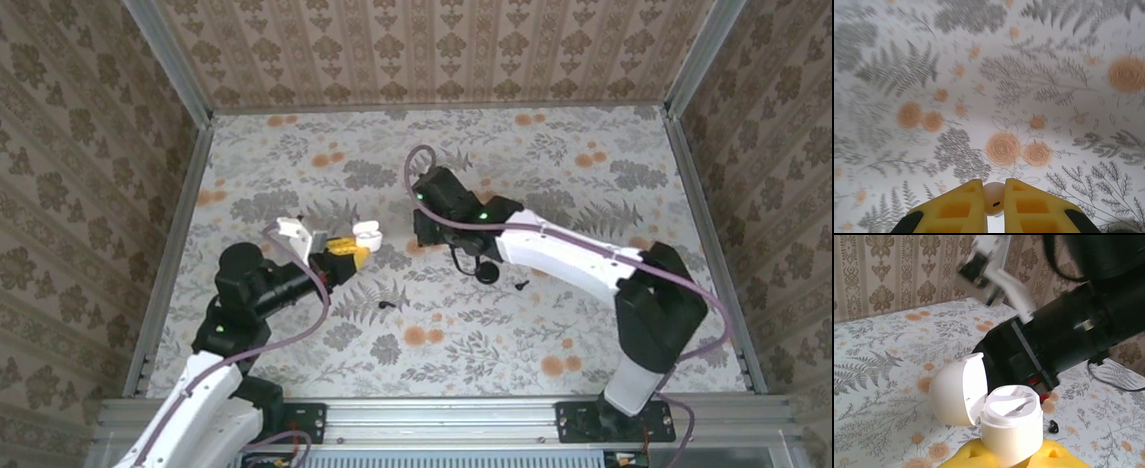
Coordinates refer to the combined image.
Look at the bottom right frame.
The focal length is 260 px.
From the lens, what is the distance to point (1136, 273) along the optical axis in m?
0.165

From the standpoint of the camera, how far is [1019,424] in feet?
0.244

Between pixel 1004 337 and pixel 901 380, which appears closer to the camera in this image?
pixel 1004 337

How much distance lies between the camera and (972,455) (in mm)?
78

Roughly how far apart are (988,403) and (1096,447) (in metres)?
0.411

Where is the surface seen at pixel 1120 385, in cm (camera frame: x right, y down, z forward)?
(32.3, 8.4, 60.4)

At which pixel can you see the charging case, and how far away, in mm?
(1010,433), 74 mm

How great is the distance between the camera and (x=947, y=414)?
0.082 m

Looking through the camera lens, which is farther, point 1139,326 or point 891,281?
point 891,281

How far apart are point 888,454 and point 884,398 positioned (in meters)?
0.107

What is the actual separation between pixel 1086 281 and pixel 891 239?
57.4cm

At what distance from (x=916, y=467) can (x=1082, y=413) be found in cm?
32.1

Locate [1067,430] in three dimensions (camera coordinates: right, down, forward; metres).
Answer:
(0.140, 0.141, 0.439)

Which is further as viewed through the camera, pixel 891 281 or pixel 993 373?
pixel 891 281

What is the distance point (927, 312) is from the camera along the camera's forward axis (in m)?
0.714

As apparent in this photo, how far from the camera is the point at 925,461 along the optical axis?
13.36 inches

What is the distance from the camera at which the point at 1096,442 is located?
0.428 metres

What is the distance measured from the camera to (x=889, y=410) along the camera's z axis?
1.311ft
